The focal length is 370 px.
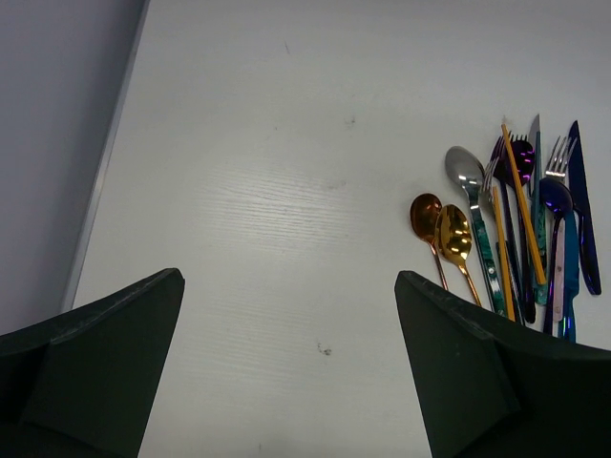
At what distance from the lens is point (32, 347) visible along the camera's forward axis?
7.0 centimetres

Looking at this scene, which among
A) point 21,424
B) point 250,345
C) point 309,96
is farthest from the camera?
point 309,96

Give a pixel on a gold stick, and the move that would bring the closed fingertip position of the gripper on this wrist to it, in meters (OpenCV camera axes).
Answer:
(519, 190), offset (0.250, -0.067, 0.265)

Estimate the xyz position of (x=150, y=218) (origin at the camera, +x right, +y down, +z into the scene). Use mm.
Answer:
(-175, -19, 430)

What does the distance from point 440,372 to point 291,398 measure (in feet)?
1.050

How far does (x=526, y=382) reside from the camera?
0.064 meters

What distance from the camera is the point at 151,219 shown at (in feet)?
1.411

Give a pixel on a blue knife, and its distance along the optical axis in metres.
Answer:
(581, 210), 0.427 metres

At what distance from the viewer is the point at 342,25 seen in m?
0.485

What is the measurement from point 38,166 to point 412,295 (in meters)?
0.440

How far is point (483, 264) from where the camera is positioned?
1.353 feet

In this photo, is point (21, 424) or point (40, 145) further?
point (40, 145)

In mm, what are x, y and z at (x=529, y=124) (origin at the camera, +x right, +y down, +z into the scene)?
(280, -136, 454)

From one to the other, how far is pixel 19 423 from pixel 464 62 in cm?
54.5

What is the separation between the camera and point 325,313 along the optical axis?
40.8 cm

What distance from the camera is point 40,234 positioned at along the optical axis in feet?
1.386

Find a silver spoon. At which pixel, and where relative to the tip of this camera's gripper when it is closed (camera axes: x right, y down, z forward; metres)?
[464, 171], offset (0.195, -0.091, 0.282)

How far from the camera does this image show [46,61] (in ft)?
1.302

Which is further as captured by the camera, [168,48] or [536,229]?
[168,48]

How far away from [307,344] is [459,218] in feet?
0.693
